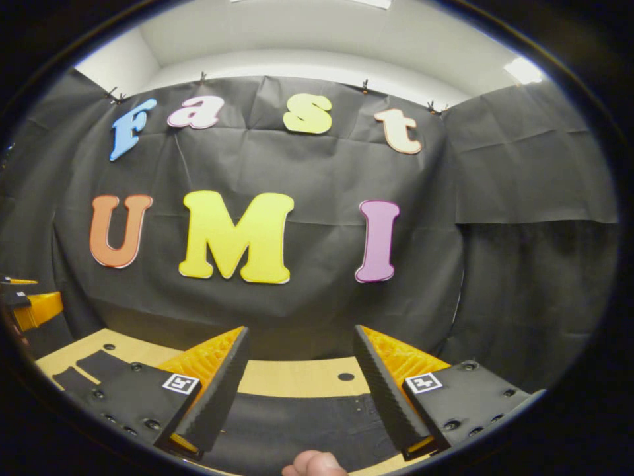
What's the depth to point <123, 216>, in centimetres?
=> 59.5 cm
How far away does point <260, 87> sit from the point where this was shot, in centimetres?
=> 78.9 cm
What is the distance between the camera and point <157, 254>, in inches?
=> 24.7 in
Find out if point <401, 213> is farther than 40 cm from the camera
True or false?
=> True
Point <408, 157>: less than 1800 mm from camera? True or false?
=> True
